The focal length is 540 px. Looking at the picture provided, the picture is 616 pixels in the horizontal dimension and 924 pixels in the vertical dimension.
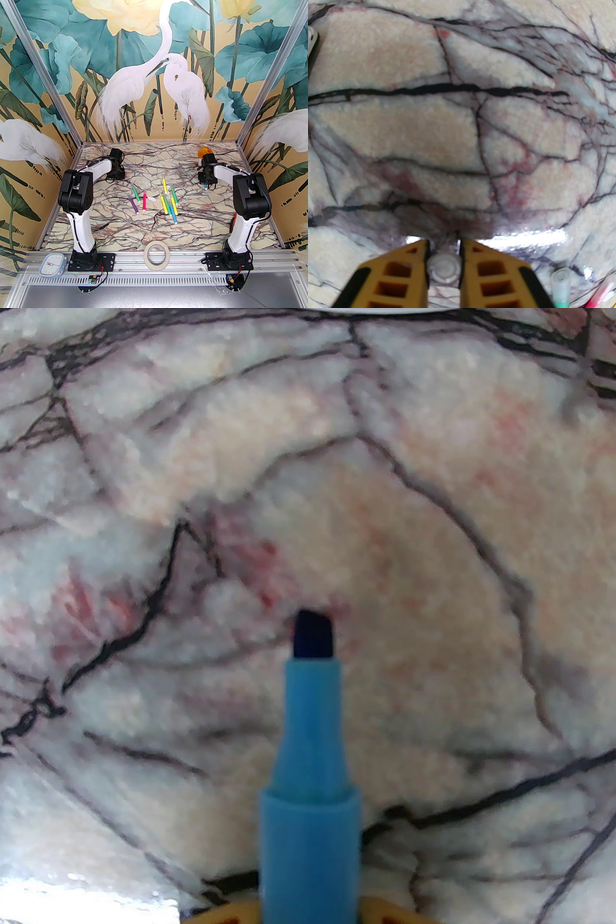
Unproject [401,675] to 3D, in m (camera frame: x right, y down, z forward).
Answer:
(0.016, 0.010, 0.092)

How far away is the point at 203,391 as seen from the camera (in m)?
0.09

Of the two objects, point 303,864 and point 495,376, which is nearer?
point 303,864

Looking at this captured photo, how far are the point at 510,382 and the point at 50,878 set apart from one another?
136 mm

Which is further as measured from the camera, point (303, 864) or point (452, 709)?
point (452, 709)

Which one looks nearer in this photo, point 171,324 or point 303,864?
point 303,864

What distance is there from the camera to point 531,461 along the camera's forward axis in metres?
0.09

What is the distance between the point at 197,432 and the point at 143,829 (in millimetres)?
74

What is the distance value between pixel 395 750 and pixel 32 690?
69 millimetres

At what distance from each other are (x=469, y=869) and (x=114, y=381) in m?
0.12

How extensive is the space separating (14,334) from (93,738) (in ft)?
0.28

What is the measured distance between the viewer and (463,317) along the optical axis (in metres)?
0.09

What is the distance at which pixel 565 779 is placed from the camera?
0.09 m

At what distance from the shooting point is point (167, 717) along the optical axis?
92mm

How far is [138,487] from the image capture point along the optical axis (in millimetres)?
91

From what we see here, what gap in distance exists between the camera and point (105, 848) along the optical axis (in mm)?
93

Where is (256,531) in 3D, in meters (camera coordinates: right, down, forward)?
(-0.009, -0.014, 0.091)

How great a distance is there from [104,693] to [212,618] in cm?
2.5

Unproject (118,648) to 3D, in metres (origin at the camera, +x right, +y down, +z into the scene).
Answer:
(-0.034, 0.006, 0.092)

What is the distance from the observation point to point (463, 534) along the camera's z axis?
3.59 inches

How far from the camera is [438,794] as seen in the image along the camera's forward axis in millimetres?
93
